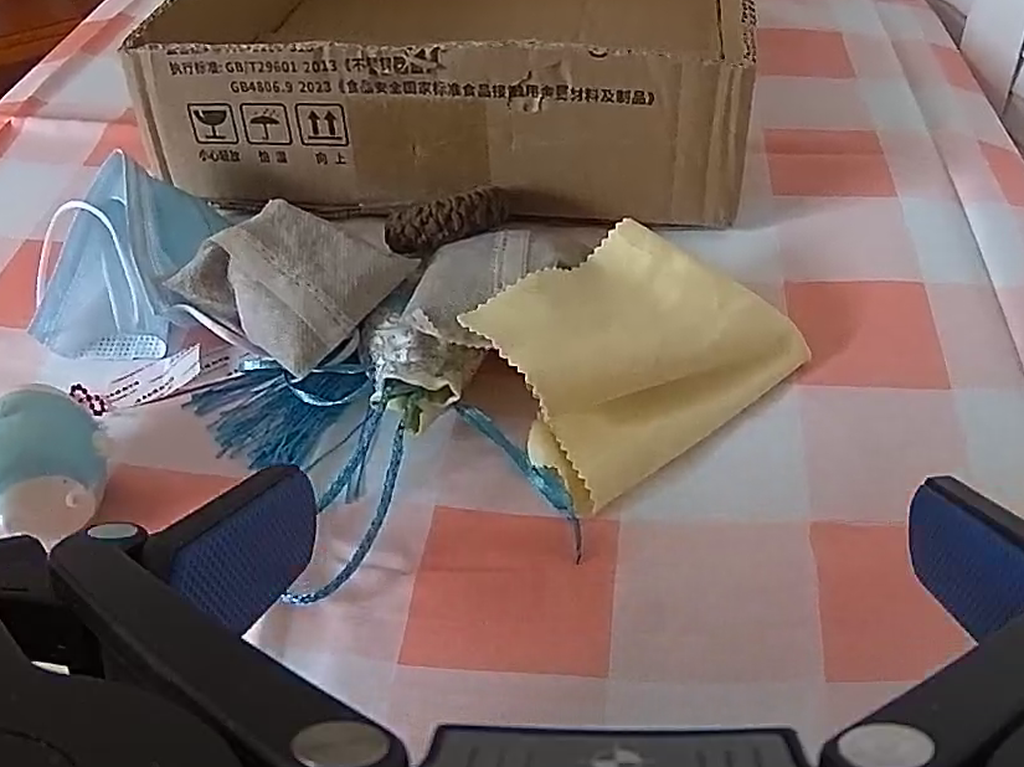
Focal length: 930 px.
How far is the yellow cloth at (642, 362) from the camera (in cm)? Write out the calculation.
Actual size ≈ 7.0 cm
Endpoints: (578, 265), (696, 442)
Apparent size = √((696 − 578)² + (442 − 265)²) = 213 px
Depth = focal length × actual size / apparent size = 930 × 7.0 / 213 = 30.6 cm
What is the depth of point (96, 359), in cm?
30.7
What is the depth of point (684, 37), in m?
0.49
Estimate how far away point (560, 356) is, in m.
0.27
